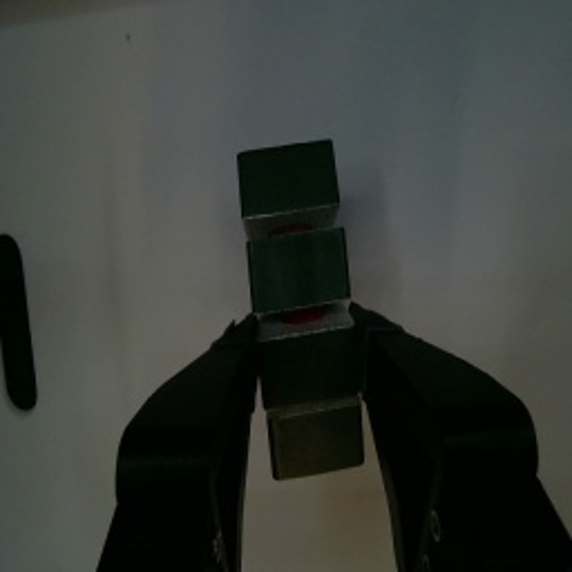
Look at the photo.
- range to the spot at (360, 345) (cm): 12.2
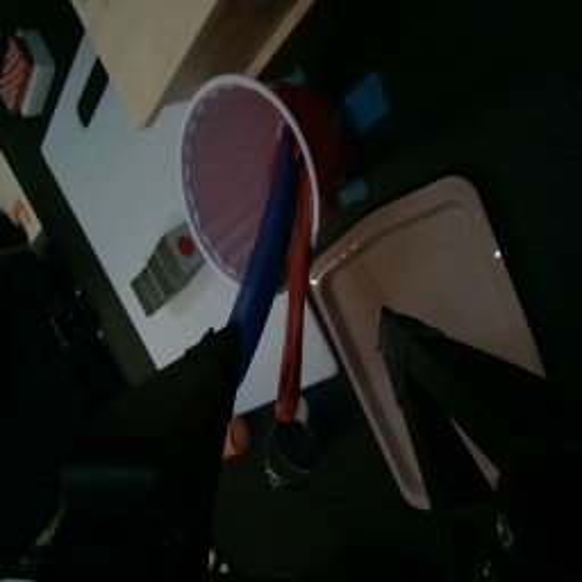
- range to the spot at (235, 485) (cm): 50.5
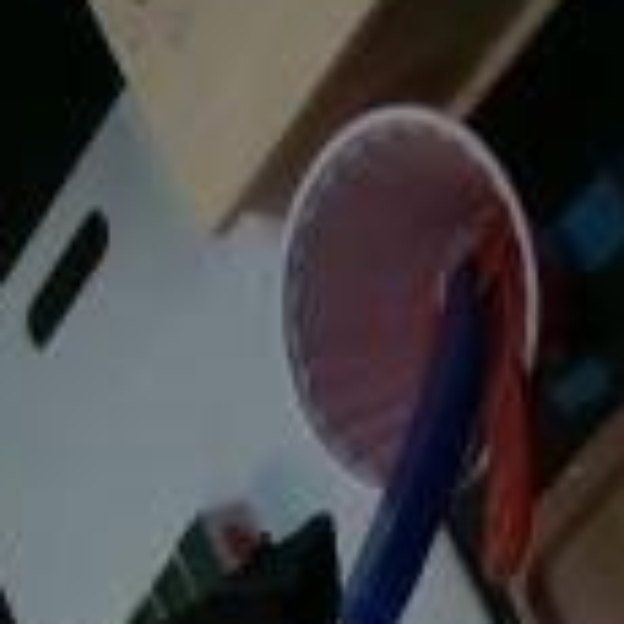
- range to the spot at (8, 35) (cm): 54.9
